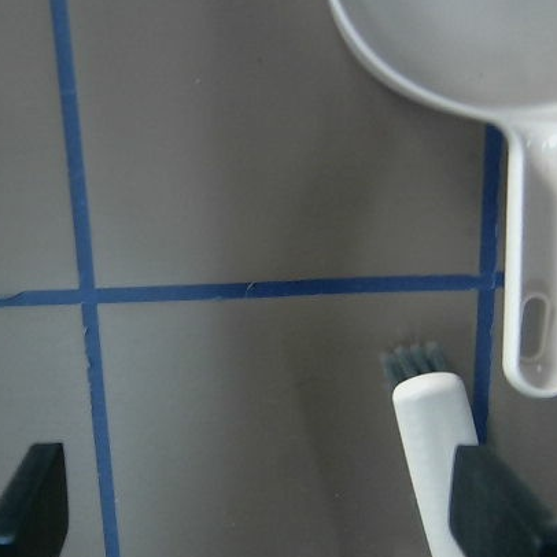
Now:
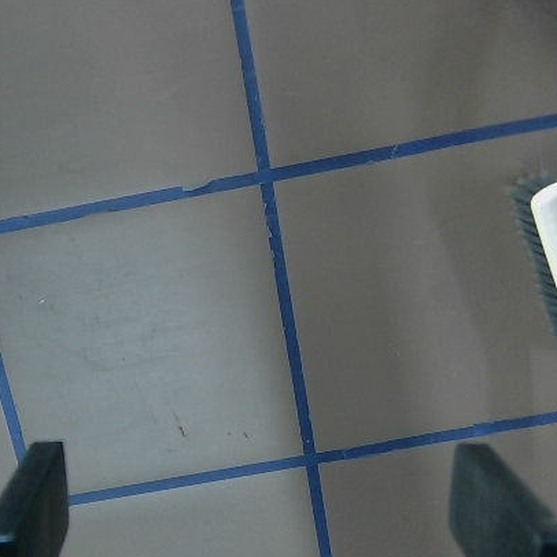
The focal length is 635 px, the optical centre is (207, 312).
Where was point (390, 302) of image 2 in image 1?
[227, 464]
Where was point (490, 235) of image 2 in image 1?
[358, 404]
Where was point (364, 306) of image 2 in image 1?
[195, 464]
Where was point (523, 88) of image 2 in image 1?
[422, 233]
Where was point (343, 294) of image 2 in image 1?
[171, 446]
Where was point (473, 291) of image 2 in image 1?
[330, 467]
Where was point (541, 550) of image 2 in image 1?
on the gripper
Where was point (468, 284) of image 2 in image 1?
[324, 458]
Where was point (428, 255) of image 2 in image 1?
[280, 417]
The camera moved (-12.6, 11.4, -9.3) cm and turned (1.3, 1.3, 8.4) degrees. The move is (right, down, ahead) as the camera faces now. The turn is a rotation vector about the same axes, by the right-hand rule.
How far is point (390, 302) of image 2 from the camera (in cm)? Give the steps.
In image 1: (227, 464)
Lens distortion: small
With the camera's turn undone = (227, 464) rotated by (-1.3, -1.3, -8.4) degrees = (236, 476)
Shift in y = 476 − 302 = 174 px
Pixels from centre = 476 − 312 = 164 px
Depth = (focal length × move down − pixels from centre × move ahead) / shift = (635 × 11.4 − 164 × (-9.3)) / 174 = (7239 − (-1525.2)) / 174 = 8764.2 / 174 = 50.4 cm
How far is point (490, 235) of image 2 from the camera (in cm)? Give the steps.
In image 1: (358, 404)
Lens distortion: small
With the camera's turn undone = (358, 404) rotated by (-1.3, -1.3, -8.4) degrees = (356, 396)
Shift in y = 396 − 235 = 161 px
Pixels from centre = 396 − 312 = 84 px
Depth = (focal length × move down − pixels from centre × move ahead) / shift = (635 × 11.4 − 84 × (-9.3)) / 161 = (7239 − (-781.2)) / 161 = 8020.2 / 161 = 49.8 cm
